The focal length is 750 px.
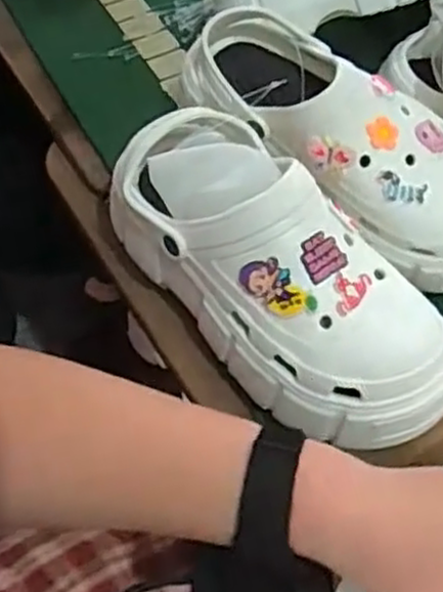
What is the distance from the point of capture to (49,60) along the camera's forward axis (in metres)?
0.666

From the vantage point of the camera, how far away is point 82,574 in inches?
22.28

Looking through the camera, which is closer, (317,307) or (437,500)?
(437,500)

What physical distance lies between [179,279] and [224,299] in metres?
0.042

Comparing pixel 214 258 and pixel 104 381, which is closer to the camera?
pixel 104 381

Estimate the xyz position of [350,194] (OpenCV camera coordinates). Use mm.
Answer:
(88, -70, 509)

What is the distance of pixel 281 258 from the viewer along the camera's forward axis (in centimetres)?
45.3

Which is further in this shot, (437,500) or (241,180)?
(241,180)

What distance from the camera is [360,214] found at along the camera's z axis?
51.6 centimetres

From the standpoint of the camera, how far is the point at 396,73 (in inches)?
22.85

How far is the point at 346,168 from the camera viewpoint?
1.636 ft

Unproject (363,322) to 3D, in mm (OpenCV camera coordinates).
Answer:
(83, 13, 453)

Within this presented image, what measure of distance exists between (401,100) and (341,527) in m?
0.289

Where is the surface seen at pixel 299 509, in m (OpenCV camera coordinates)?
(0.035, 0.093, 0.364)

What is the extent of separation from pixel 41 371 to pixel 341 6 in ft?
1.254

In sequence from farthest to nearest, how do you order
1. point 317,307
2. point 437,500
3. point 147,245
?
point 147,245, point 317,307, point 437,500

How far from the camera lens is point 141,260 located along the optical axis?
526 millimetres

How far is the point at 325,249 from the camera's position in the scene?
0.454m

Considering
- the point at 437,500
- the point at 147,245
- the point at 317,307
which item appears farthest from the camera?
the point at 147,245

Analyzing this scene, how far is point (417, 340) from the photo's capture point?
0.450 m

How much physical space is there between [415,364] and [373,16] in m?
0.309

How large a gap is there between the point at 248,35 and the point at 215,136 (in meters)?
0.125

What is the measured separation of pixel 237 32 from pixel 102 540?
0.389 metres
